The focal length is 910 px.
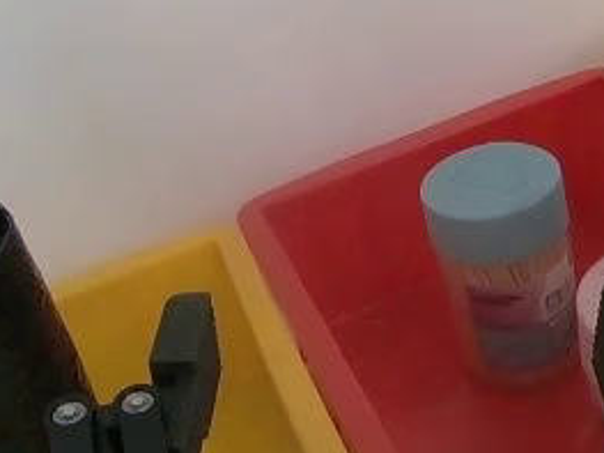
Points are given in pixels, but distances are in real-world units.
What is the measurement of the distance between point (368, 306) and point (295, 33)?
0.128 metres

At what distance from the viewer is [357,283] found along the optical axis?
413 millimetres

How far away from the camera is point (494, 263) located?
0.316 m

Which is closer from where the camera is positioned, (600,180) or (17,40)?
(17,40)

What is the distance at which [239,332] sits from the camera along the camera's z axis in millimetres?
371

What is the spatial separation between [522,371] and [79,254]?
0.201 meters

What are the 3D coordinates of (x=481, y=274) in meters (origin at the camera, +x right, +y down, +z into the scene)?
(0.064, 0.017, 0.321)

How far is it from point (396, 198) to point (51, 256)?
0.506ft

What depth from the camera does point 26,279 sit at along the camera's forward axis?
0.187 meters

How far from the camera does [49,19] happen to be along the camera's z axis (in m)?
0.366

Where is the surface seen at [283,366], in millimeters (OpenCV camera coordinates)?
(-5, 44, 291)

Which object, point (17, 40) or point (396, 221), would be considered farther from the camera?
point (396, 221)

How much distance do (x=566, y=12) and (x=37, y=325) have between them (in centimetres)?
32.8

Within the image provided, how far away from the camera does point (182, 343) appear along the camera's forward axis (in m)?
0.165

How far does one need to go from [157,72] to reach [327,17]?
7.7 cm

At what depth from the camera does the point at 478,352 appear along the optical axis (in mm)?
350

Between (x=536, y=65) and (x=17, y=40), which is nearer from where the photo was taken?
(x=17, y=40)

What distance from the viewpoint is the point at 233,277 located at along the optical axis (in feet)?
1.137

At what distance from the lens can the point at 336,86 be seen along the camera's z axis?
413 mm

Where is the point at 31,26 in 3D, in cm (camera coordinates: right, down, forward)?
(-10.7, -7.9, 36.6)

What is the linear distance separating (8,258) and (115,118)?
217 millimetres
